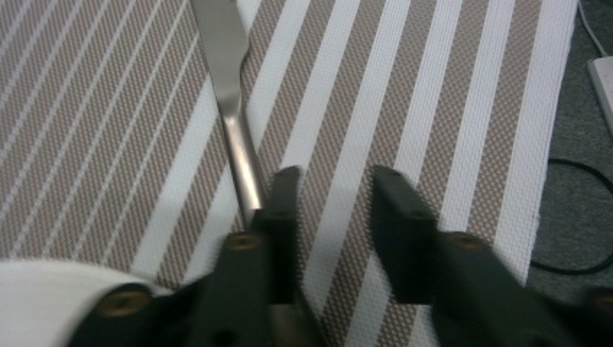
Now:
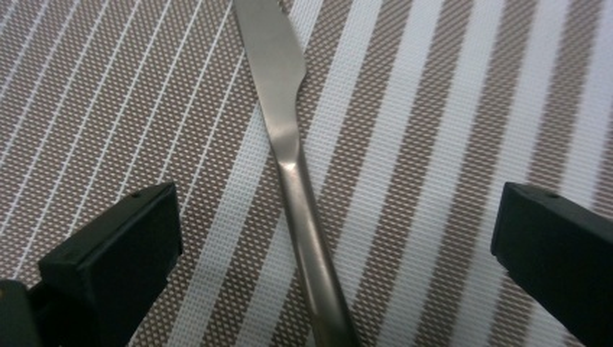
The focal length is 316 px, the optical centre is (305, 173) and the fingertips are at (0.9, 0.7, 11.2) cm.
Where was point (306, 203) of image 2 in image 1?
[245, 149]
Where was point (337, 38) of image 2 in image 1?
[273, 29]
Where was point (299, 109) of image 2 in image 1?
[243, 78]
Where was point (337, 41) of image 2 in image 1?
[273, 31]
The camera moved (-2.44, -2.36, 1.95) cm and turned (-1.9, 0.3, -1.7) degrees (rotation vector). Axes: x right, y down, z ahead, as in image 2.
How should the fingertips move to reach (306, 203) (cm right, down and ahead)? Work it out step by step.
Match in image 1: (245, 149)
Lens distortion: small
With the camera's turn undone = (245, 149) rotated by (1.9, -0.3, 1.7) degrees = (244, 137)
Parallax in y = 137 - 203 = -66 px
Pixels from centre = 137 - 173 = -36 px
Depth = (focal length · move down - pixels from centre · move ahead) / parallax = (316 · (-2.36) - (-36) · 1.95) / (-66) = (-745.76 - (-70.2)) / (-66) = -675.56 / (-66) = 10.2 cm
Right of the camera = (x - centre x) · depth / focal length = (306 - 305) · 10.2 / 316 = 0.0 cm
Down from the camera = (y - centre y) · depth / focal length = (203 - 173) · 10.2 / 316 = 1.0 cm
From the fingertips = (right, down, depth) - fingertips = (0.0, 1.0, 10.2) - (0.9, 0.7, 11.2) = (-0.9, 0.3, -1.0) cm
Between the fingers? yes
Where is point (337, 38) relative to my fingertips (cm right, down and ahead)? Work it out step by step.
Match in image 1: (273, 29)
Lens distortion: small
With the camera's turn undone = (273, 29) rotated by (1.9, -0.3, 1.7) degrees = (275, 15)
Parallax in x = 275 - 337 = -62 px
Pixels from centre = 275 - 305 = -30 px
Depth = (focal length · move right - pixels from centre · move ahead) / parallax = (316 · (-2.44) - (-30) · 1.95) / (-62) = (-771.04 - (-58.5)) / (-62) = -712.54 / (-62) = 11.5 cm
Right of the camera = (x - centre x) · depth / focal length = (337 - 305) · 11.5 / 316 = 1.2 cm
Down from the camera = (y - centre y) · depth / focal length = (38 - 173) · 11.5 / 316 = -4.9 cm
From the fingertips = (right, down, depth) - fingertips = (1.2, -4.9, 11.5) - (0.9, 0.7, 11.2) = (0.3, -5.6, 0.3) cm
Between the fingers? no
